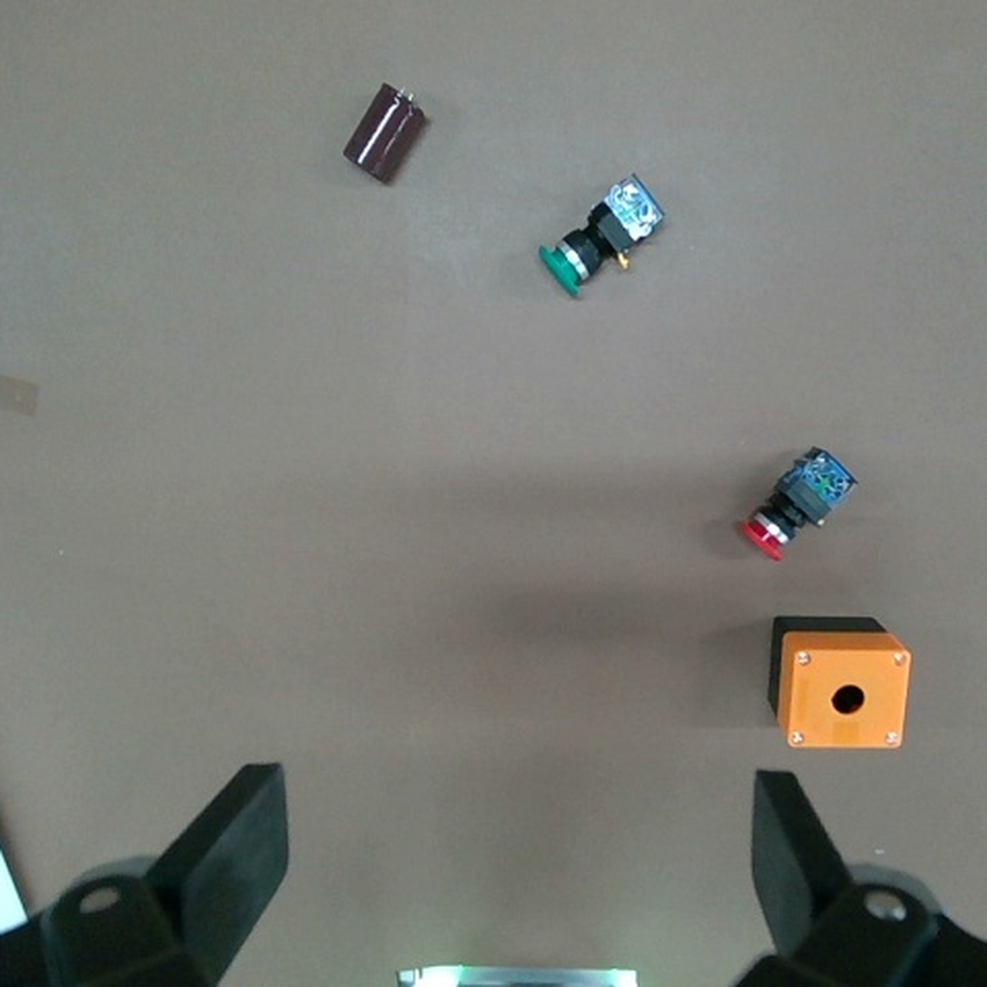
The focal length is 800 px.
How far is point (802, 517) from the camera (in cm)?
54.3
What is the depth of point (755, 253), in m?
0.527
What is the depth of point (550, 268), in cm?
51.8
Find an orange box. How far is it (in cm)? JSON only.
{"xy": [842, 669], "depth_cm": 52.4}
